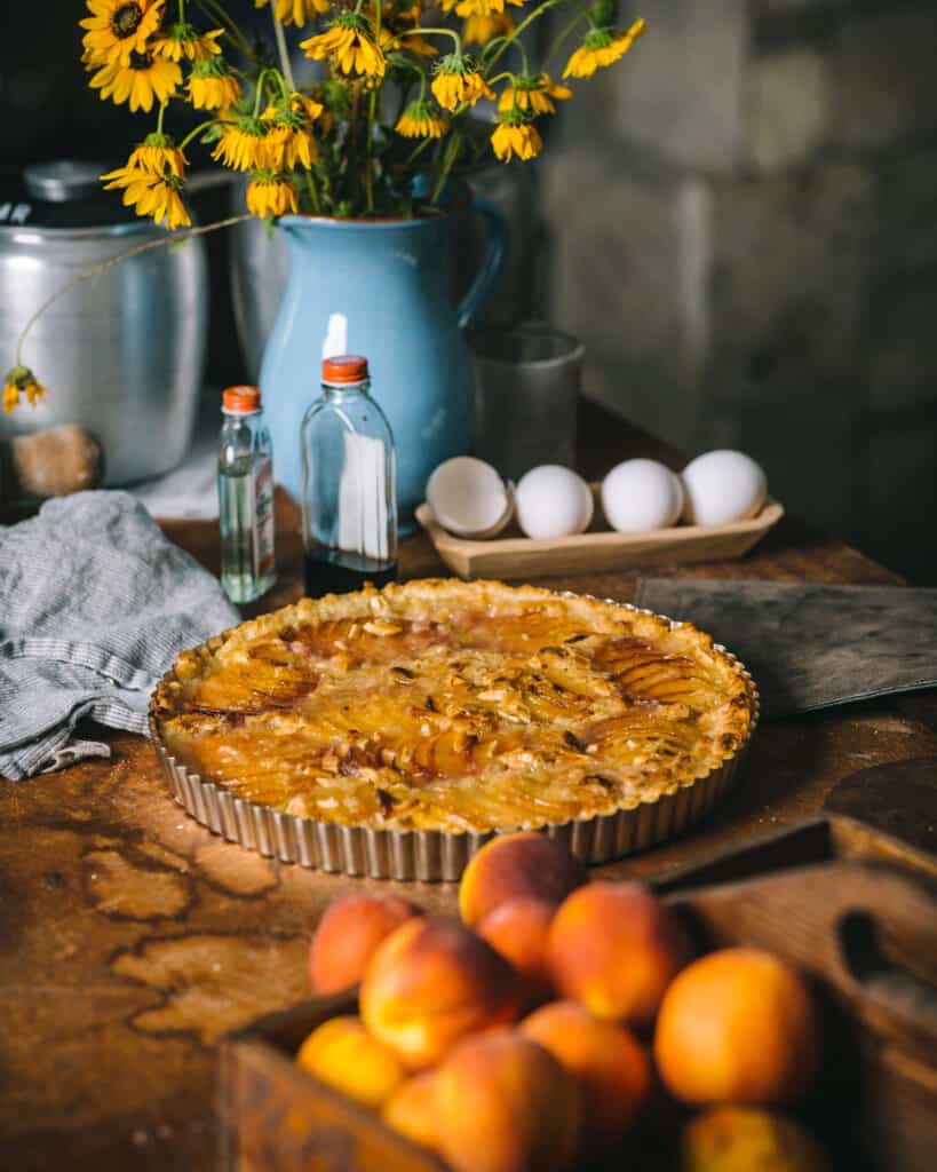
How much is the distance from the golden tart crust near 457,705 to the fresh peach near 737,1030 (mm)?
=> 345
How far does the camera sit from the blue ceramic pitcher near 380,329 (mm)?
=> 1276
Ignore everything else; how wide is the small glass bottle near 348,483 (mm)?
=> 54
Looking at this photo, what's the depth of the fluted tart pan near 441,845 (mm)?
=> 955
